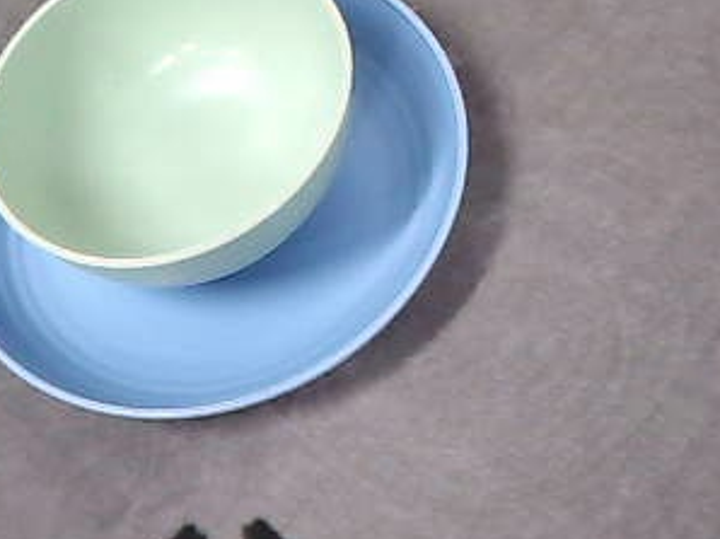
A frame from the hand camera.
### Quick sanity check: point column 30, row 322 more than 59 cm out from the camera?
No

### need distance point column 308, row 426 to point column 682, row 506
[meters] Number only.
0.119

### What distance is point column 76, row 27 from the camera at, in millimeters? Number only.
406

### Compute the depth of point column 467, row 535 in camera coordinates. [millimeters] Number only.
349

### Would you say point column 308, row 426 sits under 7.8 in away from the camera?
No

